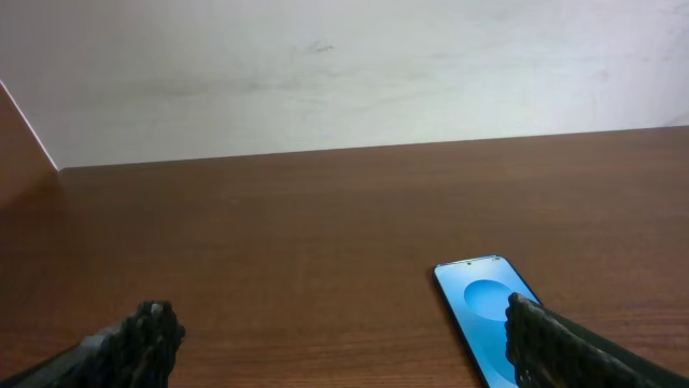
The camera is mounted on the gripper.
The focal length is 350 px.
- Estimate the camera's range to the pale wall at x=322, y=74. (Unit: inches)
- 22.6 inches
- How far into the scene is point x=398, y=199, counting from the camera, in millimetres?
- 471 millimetres
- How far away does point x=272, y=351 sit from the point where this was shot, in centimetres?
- 28.7 centimetres
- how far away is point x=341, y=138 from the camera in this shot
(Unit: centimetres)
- 62.8 centimetres
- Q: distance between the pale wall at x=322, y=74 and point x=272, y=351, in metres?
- 0.435 metres
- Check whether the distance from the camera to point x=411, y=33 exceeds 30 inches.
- no
